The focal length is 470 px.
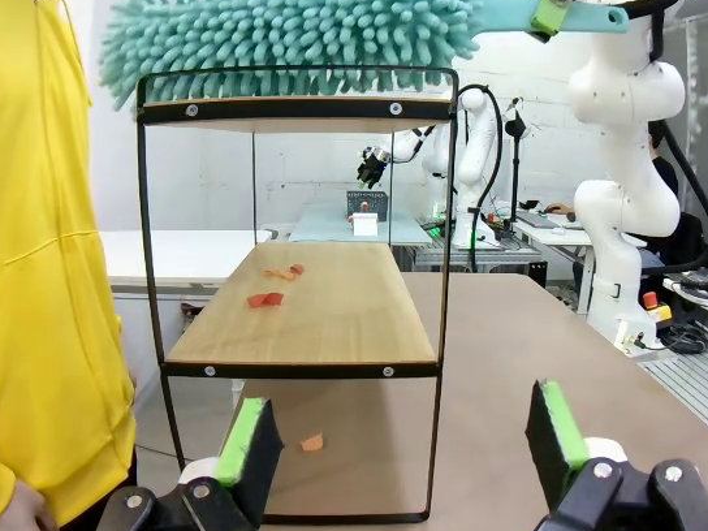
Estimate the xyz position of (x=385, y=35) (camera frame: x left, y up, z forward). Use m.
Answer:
(-0.018, 0.140, 0.264)

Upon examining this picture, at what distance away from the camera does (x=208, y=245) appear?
4.569 ft

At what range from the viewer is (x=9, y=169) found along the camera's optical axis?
0.326 meters

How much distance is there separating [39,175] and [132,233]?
132.5 cm

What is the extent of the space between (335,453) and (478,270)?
167.9 centimetres

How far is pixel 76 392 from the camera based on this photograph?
16.47 inches

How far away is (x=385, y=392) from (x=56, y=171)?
46.3cm

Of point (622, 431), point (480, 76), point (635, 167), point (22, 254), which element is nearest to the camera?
point (22, 254)

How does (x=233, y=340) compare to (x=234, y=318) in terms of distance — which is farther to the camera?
(x=234, y=318)

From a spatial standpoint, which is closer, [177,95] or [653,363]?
[177,95]

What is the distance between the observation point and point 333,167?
3575 millimetres

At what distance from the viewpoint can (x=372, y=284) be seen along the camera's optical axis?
501 mm

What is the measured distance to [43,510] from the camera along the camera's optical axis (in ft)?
1.113

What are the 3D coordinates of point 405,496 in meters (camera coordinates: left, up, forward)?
(-0.046, -0.214, 0.398)

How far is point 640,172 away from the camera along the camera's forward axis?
808 mm

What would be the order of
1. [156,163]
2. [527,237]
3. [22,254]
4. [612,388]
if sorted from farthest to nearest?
[156,163] > [527,237] > [612,388] > [22,254]

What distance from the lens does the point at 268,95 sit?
27.6 cm

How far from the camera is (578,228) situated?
228.0cm

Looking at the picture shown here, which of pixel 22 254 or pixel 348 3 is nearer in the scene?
pixel 348 3

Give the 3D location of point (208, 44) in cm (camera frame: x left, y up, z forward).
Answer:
(9.5, 14.3, 27.4)

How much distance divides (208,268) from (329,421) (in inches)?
28.01

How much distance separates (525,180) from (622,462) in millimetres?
3896

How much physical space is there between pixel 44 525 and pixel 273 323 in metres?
0.310
